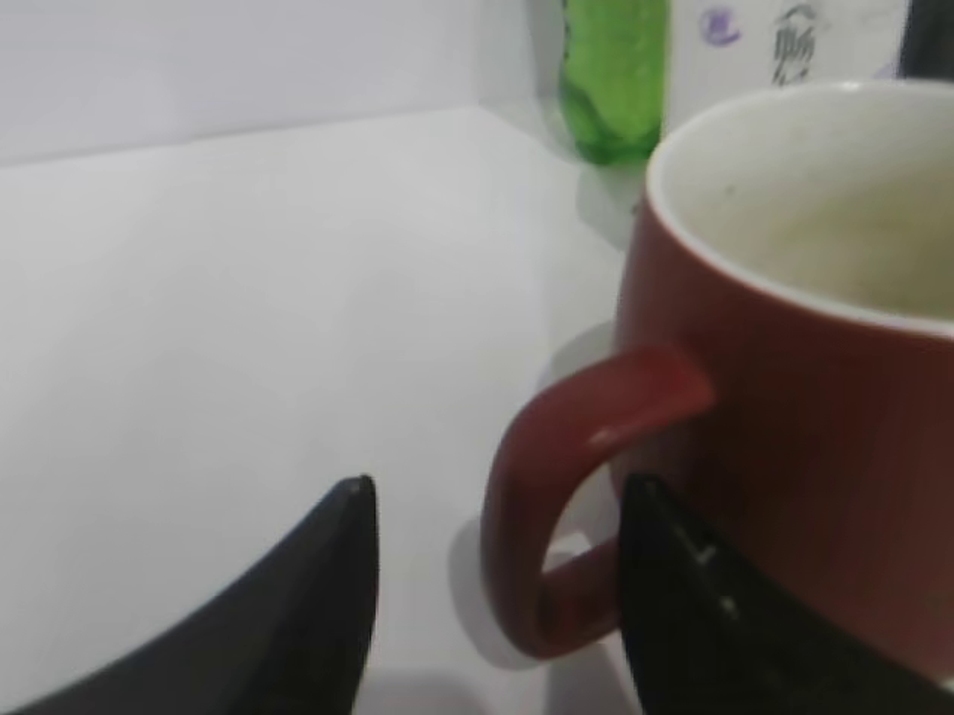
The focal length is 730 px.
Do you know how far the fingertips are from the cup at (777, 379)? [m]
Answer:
0.053
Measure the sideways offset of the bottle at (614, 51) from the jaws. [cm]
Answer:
right by 4.6
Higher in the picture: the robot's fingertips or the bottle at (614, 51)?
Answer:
the bottle at (614, 51)
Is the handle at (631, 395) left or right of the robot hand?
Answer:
right
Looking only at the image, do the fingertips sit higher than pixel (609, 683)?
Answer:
yes
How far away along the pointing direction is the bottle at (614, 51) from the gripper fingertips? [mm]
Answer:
190
